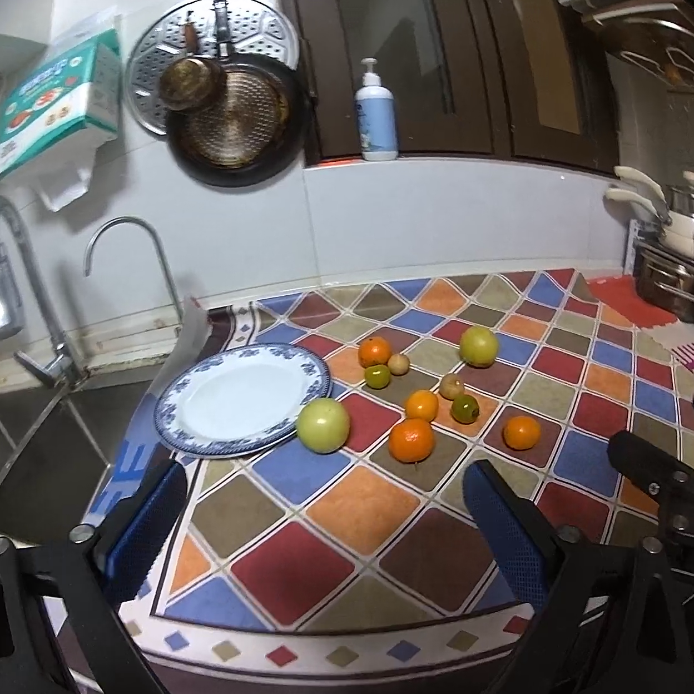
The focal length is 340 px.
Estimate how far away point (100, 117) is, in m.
0.325
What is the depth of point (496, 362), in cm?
40.1
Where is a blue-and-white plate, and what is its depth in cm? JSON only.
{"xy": [237, 403], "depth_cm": 40.0}
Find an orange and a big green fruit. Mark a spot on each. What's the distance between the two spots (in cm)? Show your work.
Orange: pixel (410, 443), depth ≈ 27.6 cm
Big green fruit: pixel (323, 423), depth ≈ 29.7 cm
Difference across the image ≈ 7.4 cm
Depth difference = 29.7 − 27.6 = 2.1 cm
Straight-line distance = √(difference across the image² + depth difference²) = √(7.4² + 2.1²) = 7.7 cm
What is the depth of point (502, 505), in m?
0.079
